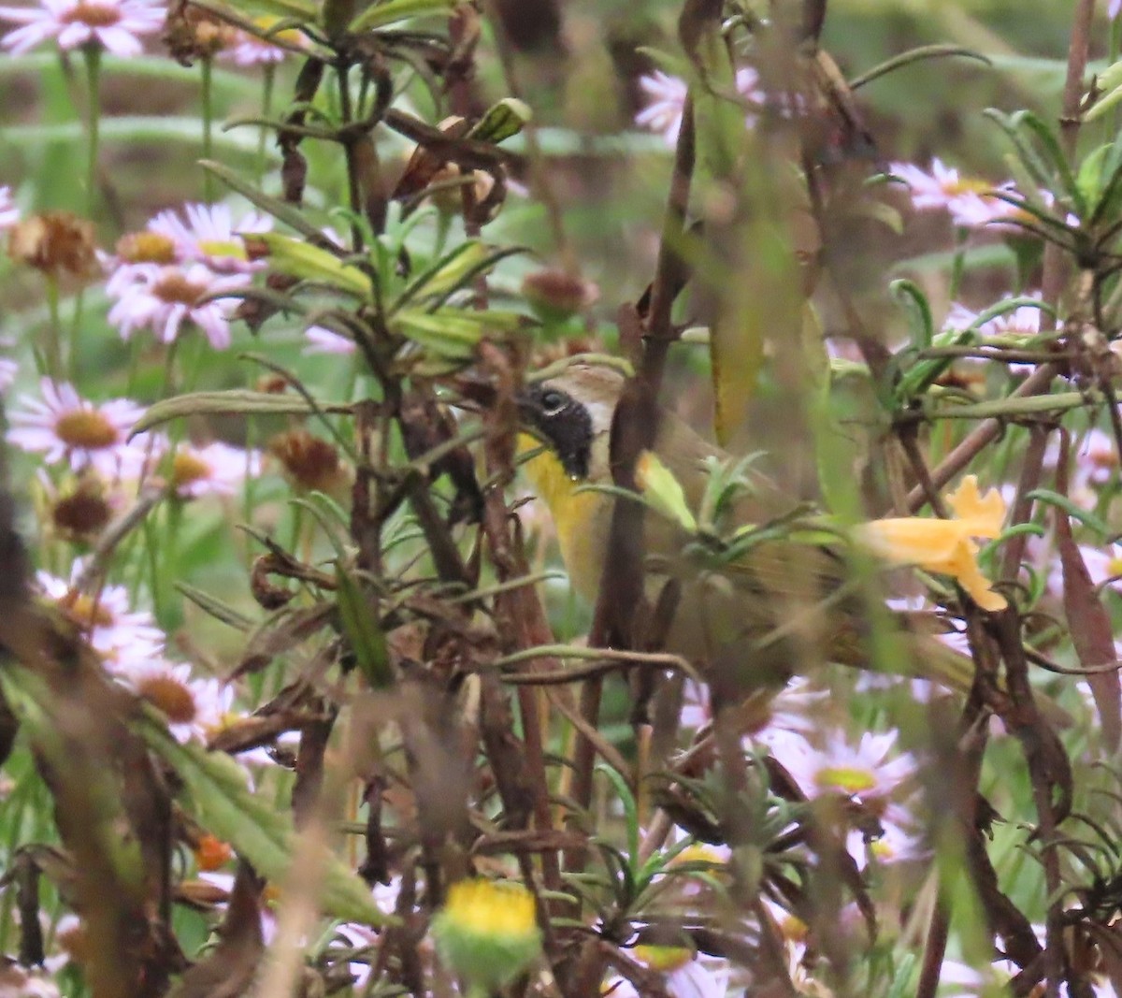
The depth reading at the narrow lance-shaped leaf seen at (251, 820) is 17.8 in.
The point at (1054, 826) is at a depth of 19.7 in.
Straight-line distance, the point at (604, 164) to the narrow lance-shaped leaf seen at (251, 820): 4.8 in.
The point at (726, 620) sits 19.5 in from the camera.
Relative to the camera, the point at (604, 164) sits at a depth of 18.2 in.
